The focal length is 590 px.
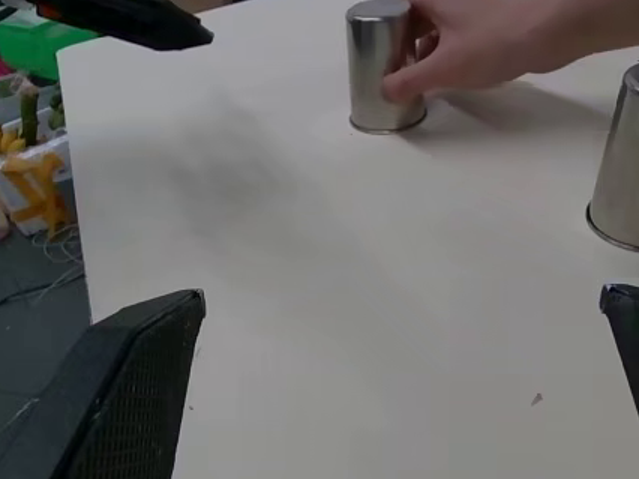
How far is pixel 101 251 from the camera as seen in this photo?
1.161ft

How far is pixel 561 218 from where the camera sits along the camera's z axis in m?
0.315

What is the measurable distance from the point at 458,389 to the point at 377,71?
0.792 feet

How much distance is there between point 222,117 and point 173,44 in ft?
0.521

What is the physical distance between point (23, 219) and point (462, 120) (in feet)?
4.646

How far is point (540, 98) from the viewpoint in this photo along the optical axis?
1.389 ft

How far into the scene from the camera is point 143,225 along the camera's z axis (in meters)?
0.369

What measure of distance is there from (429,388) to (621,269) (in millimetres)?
118

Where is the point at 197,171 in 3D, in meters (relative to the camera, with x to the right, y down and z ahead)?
(-0.084, -0.046, 0.413)

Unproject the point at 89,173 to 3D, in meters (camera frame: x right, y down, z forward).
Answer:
(-0.167, -0.048, 0.437)

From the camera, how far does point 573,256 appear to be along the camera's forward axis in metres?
0.292

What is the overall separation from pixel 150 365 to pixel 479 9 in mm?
341

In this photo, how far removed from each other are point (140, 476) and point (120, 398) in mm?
12

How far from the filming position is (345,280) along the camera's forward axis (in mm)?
299

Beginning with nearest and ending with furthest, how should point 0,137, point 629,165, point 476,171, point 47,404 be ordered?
point 47,404 → point 629,165 → point 476,171 → point 0,137

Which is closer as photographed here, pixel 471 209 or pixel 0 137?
pixel 471 209

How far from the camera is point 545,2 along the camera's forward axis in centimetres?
31.2

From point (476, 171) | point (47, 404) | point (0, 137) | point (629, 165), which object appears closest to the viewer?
point (47, 404)

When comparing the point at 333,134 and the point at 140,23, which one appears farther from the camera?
the point at 333,134

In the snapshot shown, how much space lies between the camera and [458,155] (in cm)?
38.1

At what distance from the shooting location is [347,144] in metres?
0.411

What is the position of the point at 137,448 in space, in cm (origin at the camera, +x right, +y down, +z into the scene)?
(-2.2, 2.5, 7.2)

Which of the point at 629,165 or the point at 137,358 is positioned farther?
the point at 629,165
